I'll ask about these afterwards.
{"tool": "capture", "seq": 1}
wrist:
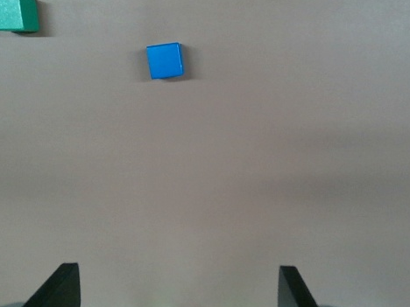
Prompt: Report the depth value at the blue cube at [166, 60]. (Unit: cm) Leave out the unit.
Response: 52

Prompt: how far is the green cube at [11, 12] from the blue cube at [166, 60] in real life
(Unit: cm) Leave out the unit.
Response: 23

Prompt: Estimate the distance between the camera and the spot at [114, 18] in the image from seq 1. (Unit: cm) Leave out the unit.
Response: 54

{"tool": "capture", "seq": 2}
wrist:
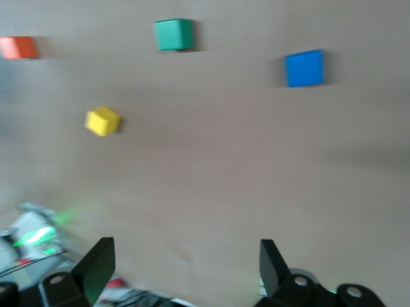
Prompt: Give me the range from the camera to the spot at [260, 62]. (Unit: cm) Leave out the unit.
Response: 45

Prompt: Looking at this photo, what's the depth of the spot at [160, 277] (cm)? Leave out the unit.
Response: 87

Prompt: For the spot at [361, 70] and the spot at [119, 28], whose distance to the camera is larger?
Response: spot at [119, 28]

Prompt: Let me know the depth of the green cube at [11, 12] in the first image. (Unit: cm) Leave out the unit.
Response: 49

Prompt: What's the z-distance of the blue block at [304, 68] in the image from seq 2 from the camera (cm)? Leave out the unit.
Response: 38

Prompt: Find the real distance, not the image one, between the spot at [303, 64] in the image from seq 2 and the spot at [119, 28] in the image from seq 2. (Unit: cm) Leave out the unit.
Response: 39

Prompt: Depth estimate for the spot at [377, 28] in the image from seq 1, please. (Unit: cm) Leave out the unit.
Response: 55

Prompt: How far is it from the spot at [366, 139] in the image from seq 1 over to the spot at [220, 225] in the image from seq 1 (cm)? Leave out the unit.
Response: 31

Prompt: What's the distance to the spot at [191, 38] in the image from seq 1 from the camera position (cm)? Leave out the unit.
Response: 55

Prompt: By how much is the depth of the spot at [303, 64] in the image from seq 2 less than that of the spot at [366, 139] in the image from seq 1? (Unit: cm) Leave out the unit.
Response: 22

